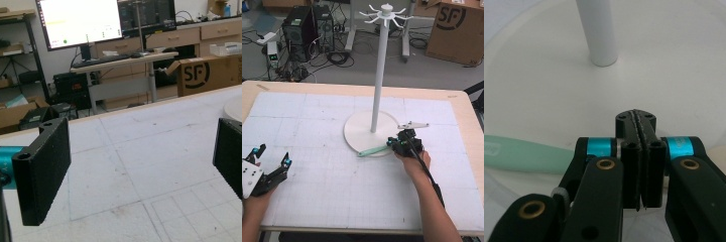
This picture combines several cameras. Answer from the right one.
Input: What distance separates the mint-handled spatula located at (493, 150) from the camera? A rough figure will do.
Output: It's 12 cm away.
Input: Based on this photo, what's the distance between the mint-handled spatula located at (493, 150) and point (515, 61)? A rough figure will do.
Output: About 8 cm, straight-line.
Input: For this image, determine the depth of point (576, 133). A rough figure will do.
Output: Roughly 13 cm from the viewpoint.
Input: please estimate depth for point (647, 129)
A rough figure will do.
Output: 9 cm.
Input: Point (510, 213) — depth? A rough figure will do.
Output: Looks like 5 cm.
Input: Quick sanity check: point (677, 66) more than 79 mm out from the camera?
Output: yes
